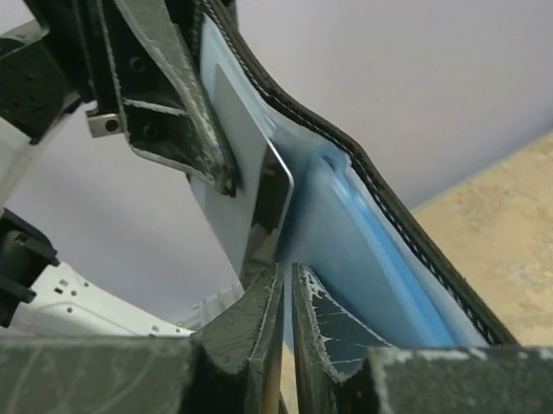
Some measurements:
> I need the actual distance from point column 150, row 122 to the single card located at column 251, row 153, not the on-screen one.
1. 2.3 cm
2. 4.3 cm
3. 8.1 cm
3
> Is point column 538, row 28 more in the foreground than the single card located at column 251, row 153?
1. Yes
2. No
2
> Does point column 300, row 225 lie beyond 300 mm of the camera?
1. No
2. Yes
1
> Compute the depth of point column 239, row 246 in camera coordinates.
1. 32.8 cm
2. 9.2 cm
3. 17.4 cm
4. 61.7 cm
3
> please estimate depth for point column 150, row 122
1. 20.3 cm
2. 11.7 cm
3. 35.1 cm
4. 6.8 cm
1
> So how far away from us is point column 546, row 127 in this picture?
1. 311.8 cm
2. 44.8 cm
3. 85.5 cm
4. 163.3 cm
3
